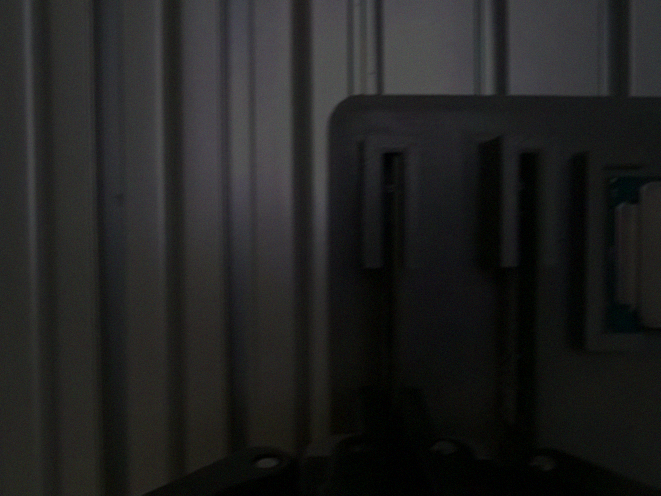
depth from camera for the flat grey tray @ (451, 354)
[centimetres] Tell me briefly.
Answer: 17.1 cm from the camera.
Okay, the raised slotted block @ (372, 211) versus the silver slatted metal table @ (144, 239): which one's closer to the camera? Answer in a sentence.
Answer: Pretty sure it's the raised slotted block.
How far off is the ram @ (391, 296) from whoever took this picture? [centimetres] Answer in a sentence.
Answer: Its depth is about 16.1 cm.
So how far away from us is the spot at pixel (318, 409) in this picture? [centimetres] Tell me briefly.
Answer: Estimated at 18.1 cm.
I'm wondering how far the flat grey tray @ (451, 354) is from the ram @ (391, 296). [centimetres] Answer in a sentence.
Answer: The distance is about 2.8 cm.
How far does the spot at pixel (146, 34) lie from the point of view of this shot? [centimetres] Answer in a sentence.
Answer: Its depth is about 17.6 cm.
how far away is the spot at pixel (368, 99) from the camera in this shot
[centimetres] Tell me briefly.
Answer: About 16.8 cm.
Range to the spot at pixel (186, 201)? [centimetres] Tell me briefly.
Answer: 17.9 cm from the camera.
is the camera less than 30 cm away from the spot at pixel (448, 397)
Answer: yes
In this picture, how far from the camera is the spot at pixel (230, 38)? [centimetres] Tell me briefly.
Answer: Close to 17.8 cm.
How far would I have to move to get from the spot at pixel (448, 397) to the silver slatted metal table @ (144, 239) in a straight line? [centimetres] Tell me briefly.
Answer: approx 10.5 cm
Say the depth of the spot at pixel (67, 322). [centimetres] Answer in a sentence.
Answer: I'd estimate 18.0 cm.
